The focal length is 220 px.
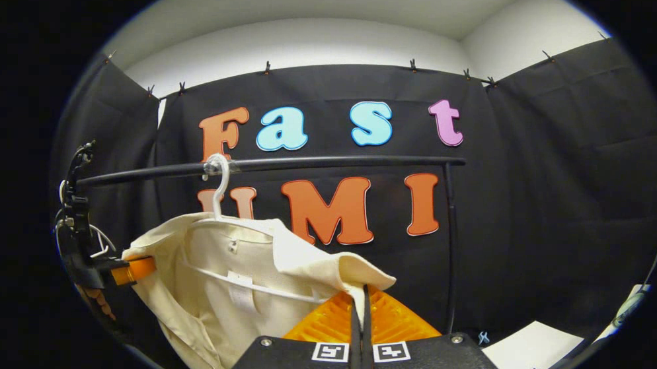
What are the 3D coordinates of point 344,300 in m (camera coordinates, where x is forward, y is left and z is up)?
(0.115, -0.008, -0.084)

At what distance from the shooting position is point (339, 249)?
89.7 centimetres

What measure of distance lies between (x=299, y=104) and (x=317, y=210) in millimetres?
589

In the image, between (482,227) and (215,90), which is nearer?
(482,227)

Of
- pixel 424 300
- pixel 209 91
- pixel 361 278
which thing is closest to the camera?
pixel 361 278

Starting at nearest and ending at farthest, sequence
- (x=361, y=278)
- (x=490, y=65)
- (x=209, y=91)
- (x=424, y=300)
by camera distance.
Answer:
(x=361, y=278) < (x=424, y=300) < (x=209, y=91) < (x=490, y=65)

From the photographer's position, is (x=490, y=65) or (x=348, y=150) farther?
(x=490, y=65)

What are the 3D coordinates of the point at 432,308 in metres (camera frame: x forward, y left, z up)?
(0.862, -0.546, -0.781)

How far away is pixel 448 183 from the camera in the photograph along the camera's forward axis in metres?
0.373

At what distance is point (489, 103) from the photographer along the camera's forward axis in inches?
36.62

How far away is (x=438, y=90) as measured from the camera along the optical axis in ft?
3.103

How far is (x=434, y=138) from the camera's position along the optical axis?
91.8 cm

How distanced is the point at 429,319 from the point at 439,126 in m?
1.214

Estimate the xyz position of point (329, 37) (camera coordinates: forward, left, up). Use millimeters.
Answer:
(1164, 43, 1200)

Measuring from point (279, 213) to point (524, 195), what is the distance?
4.290 feet

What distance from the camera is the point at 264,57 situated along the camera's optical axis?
3.472 feet

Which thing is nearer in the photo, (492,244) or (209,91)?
(492,244)

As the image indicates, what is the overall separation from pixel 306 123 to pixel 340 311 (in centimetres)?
95.1

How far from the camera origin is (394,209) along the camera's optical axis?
2.971ft

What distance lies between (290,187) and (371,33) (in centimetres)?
149.4

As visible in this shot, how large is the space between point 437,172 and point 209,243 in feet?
3.164

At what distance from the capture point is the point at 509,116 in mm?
845

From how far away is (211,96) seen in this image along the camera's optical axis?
0.985 meters
